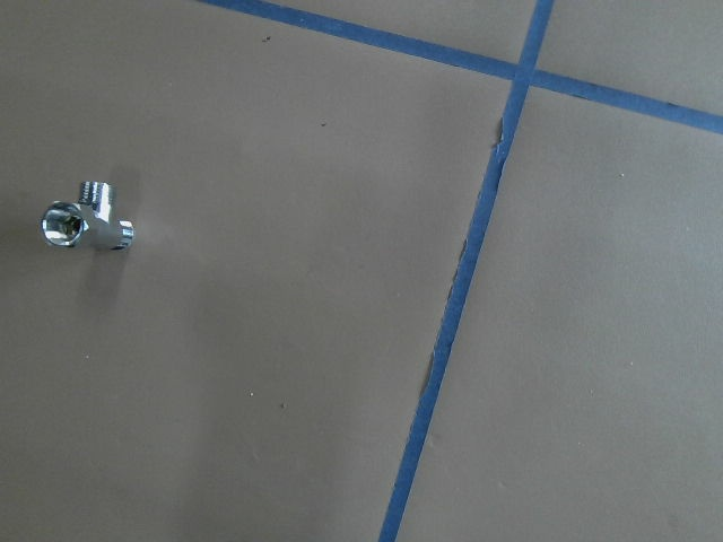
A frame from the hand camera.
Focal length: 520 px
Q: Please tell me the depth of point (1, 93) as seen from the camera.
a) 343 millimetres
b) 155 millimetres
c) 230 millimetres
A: a) 343 millimetres
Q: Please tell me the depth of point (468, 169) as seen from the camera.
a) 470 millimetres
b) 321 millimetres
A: b) 321 millimetres
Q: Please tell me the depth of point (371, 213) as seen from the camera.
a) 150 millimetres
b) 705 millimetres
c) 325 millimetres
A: c) 325 millimetres
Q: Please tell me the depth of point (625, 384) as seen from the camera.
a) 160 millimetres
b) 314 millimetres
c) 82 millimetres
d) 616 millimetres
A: b) 314 millimetres
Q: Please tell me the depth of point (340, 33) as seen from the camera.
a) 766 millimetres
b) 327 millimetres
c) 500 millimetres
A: b) 327 millimetres
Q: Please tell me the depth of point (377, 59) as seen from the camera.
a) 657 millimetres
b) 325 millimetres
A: b) 325 millimetres
